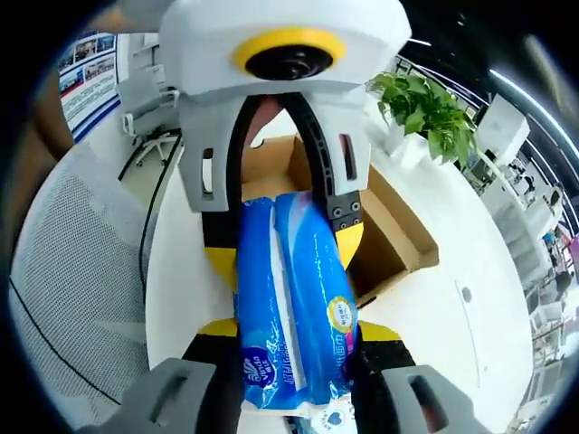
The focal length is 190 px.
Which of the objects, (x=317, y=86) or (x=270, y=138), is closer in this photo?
(x=317, y=86)

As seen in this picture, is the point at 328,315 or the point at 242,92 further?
the point at 328,315

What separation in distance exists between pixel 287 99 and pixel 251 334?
0.114 m

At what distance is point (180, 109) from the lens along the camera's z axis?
0.203 ft

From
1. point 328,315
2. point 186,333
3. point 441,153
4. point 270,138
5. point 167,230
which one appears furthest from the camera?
point 441,153

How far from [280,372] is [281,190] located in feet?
1.033

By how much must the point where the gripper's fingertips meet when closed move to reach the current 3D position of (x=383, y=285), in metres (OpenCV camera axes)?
(0.082, 0.002, 0.065)

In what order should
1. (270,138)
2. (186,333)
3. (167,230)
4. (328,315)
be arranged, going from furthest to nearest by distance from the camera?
(270,138) > (167,230) > (186,333) > (328,315)

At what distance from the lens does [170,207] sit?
0.935 ft

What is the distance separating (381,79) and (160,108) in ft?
6.756

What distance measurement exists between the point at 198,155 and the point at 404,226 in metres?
0.355

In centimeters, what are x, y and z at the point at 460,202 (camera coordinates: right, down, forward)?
(58.6, -11.1, 50.4)

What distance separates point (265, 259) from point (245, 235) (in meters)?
0.019

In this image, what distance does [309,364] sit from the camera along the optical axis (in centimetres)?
7.2

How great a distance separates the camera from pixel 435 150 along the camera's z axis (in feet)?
1.266

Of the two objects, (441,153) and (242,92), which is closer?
(242,92)

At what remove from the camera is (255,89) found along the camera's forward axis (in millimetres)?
61

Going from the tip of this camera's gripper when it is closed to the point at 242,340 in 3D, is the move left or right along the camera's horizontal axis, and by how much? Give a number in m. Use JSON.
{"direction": "left", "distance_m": 0.037}

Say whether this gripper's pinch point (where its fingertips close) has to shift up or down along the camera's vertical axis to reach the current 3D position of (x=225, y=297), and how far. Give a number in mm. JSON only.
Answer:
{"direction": "down", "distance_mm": 28}

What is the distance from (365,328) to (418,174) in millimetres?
609

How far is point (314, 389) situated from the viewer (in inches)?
2.63

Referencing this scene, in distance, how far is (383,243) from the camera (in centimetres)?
21.9

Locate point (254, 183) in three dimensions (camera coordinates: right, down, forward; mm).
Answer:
(-83, -94, 346)

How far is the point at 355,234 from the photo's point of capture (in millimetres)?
116

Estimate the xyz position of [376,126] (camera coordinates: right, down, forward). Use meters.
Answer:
(0.345, -0.476, 0.697)

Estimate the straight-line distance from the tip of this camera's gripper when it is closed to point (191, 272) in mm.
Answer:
192

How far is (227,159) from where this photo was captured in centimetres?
8.3
